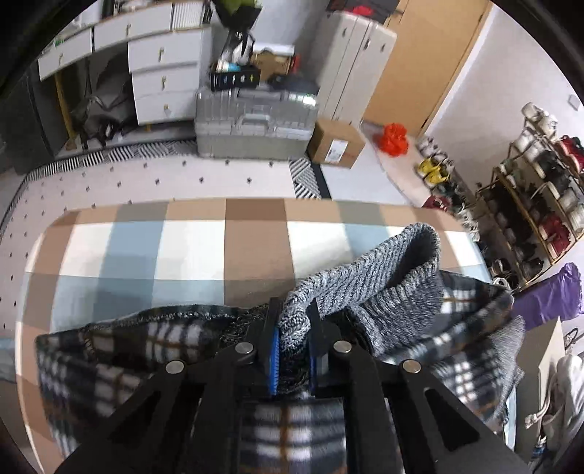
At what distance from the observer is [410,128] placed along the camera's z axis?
1586 millimetres

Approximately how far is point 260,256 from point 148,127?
118.5 centimetres

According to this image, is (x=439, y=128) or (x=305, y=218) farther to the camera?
(x=439, y=128)

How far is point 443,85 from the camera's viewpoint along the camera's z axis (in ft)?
3.797

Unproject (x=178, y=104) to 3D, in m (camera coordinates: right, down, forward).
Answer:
(-0.543, -0.693, 0.812)

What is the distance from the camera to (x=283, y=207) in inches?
8.62

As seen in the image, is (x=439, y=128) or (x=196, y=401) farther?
(x=439, y=128)

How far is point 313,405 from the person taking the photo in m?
0.104

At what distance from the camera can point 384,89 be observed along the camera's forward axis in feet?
4.147

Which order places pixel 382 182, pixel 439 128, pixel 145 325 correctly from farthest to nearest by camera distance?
pixel 439 128 → pixel 382 182 → pixel 145 325

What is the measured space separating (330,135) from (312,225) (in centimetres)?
82.7

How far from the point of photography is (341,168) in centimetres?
101.0

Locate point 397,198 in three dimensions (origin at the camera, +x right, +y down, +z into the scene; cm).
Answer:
(52.9, -24.8, 100.1)

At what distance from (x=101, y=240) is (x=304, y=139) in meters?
0.862

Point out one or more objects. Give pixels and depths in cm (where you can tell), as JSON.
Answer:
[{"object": "grey knit hood", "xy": [383, 270], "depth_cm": 13.5}, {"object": "shoe rack", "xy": [540, 190]}, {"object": "silver suitcase", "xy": [252, 124], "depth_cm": 76.2}, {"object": "checked bedcover", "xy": [190, 248], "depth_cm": 16.8}, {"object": "cardboard box", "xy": [339, 146], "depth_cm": 93.0}]

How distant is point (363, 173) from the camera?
1.043 meters

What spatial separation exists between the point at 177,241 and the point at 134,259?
4.1cm

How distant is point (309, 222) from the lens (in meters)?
0.217
